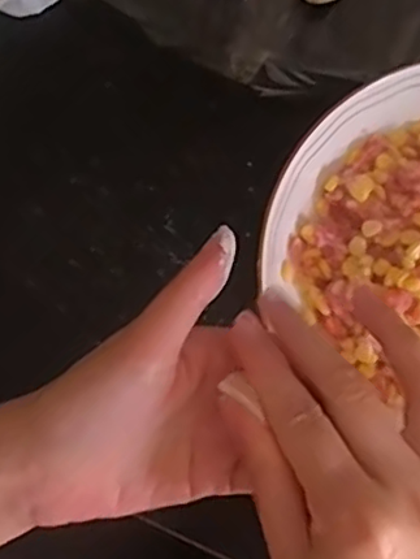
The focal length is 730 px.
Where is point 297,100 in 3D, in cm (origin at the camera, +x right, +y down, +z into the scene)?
(6.0, -12.2, 49.3)

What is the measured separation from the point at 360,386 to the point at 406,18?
0.334 metres

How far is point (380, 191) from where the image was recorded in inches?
17.45

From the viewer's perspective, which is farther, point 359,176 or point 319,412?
point 359,176

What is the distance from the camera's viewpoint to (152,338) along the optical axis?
25.9 cm

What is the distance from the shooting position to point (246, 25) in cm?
49.4

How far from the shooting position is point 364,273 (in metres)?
0.431

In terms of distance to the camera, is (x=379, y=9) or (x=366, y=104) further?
(x=379, y=9)

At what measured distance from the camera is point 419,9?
49.3 cm

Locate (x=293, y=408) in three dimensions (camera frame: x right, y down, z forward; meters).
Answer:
(0.029, 0.044, 0.249)

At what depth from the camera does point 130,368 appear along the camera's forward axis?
0.256 m

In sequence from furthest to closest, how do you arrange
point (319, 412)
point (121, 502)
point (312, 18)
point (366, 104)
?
point (312, 18), point (366, 104), point (121, 502), point (319, 412)

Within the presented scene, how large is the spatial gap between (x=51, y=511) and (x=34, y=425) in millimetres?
36

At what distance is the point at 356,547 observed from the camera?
0.227 m

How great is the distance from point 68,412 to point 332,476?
0.092 meters

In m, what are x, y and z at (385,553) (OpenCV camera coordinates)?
(0.055, 0.085, 0.226)

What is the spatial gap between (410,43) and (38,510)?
1.250 ft

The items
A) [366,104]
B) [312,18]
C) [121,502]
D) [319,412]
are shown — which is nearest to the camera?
[319,412]

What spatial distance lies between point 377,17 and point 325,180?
0.131 m

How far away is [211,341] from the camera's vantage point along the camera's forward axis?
0.282 metres

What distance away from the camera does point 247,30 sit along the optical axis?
1.618ft

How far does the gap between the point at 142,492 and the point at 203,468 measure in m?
0.025

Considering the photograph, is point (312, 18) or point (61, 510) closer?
point (61, 510)
